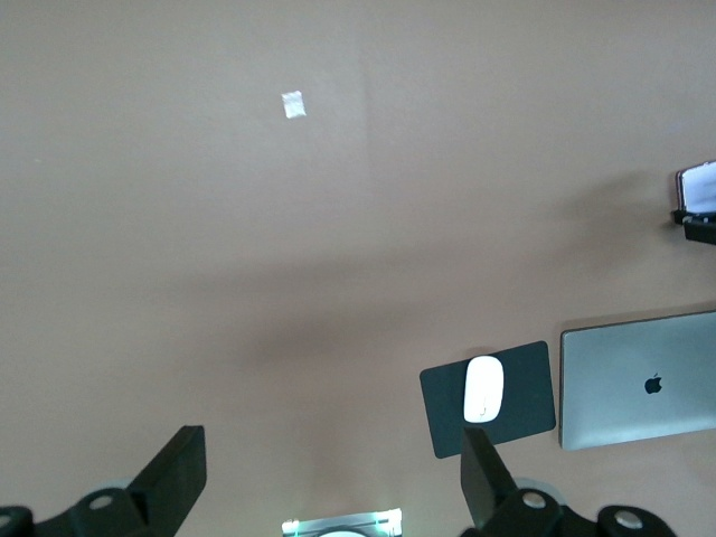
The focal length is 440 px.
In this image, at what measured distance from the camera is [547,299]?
658 millimetres

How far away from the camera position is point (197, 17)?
1.717 ft

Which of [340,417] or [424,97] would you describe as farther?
[340,417]

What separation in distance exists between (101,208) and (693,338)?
0.91m

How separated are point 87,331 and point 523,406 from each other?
0.66 meters

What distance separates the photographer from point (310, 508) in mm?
704

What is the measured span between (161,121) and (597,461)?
2.821 ft

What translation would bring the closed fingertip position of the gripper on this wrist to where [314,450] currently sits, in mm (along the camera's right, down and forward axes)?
(-63, 216, 515)

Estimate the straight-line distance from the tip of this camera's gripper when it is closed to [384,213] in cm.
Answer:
46.4

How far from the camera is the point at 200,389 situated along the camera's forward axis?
636 mm

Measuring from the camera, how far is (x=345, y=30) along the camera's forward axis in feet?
1.78

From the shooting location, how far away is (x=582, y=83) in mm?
587

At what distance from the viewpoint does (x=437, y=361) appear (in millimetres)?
664

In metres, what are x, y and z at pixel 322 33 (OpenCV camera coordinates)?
(-0.049, -0.302, 0.541)

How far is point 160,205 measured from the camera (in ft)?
1.87

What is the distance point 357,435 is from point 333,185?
0.39 meters

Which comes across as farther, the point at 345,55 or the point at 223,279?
the point at 223,279

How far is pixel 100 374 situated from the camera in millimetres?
616

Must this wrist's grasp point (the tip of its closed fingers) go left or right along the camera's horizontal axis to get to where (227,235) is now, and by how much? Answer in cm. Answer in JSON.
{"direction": "left", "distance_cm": 17.1}

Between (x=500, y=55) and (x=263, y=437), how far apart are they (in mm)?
644

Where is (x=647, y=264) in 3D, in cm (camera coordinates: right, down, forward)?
(43.9, -1.3, 66.1)

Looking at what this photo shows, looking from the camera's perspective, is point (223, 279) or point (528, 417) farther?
point (528, 417)

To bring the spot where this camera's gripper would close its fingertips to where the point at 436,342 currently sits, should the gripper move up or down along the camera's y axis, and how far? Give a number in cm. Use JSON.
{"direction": "down", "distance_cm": 4.3}

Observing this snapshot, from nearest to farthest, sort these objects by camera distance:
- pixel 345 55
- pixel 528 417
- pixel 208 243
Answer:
pixel 345 55 → pixel 208 243 → pixel 528 417

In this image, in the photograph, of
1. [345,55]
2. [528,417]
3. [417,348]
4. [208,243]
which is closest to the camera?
[345,55]

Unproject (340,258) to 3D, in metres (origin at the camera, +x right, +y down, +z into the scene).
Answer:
(-0.029, -0.020, 0.612)

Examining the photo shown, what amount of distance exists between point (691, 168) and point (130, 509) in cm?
78.0
